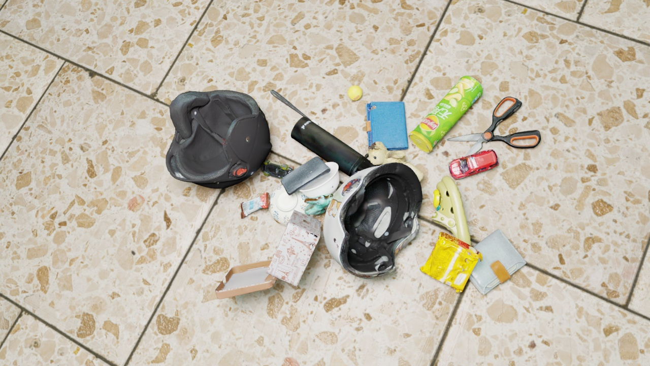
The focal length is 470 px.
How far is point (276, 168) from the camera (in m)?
1.212
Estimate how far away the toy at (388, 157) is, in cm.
116.4
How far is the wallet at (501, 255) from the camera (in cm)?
109.7
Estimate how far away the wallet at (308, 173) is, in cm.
116.8
